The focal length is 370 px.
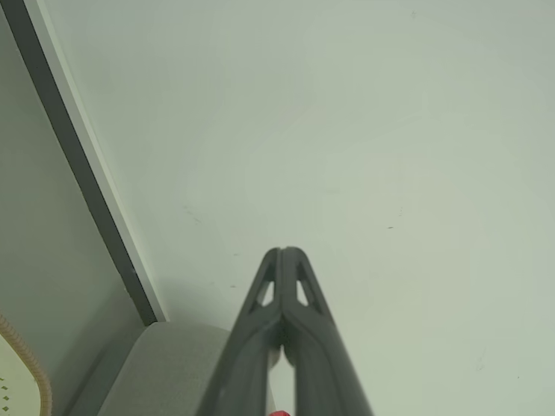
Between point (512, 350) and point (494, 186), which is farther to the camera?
point (512, 350)

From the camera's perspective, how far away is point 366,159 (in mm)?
639

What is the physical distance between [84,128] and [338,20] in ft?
1.49

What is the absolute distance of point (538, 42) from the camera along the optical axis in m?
0.54

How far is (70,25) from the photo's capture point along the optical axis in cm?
57.4

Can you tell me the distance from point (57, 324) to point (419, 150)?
0.71m

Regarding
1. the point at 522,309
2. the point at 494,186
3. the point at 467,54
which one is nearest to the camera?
the point at 467,54

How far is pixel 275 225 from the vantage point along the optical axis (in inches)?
28.17

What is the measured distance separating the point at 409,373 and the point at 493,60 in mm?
729

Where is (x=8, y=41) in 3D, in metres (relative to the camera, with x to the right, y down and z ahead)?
(-0.415, -0.258, 0.576)

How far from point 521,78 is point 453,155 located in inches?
5.70

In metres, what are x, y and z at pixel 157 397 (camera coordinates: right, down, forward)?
(-0.209, 0.334, 0.602)

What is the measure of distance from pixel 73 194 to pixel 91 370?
0.35 meters

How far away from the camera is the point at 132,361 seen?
679 millimetres

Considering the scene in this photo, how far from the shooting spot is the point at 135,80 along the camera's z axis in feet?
1.99

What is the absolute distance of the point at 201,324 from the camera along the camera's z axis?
861mm

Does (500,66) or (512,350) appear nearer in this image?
(500,66)

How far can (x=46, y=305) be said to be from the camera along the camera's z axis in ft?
2.01

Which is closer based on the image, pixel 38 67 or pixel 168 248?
pixel 38 67

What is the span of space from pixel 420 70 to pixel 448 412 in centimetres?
91.6

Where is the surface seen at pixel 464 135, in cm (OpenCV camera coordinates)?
(31.3, -12.0, 61.0)

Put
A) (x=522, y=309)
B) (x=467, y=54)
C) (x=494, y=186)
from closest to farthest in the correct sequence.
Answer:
1. (x=467, y=54)
2. (x=494, y=186)
3. (x=522, y=309)

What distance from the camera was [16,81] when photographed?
586mm
